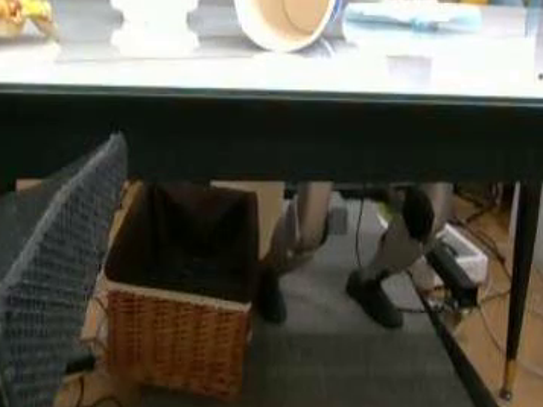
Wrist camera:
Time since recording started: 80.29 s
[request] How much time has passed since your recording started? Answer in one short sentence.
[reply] 80.29 s have passed since the recording started.
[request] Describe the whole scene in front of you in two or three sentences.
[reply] I'm looking at the edge of a table with a glossy top, where a cup-like container lies on its side among other items. Under the table there is an open brown woven basket on the floor, and a person's lower legs and dark shoes are visible behind it. Cables and a white device are on the floor to the right, and a grey textured surface is at the left edge.
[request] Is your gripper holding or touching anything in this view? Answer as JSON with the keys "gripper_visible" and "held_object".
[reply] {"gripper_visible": false, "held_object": null}
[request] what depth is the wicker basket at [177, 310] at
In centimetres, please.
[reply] 105.0 centimeters
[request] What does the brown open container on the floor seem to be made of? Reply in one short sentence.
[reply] It seems to be made of woven wicker.
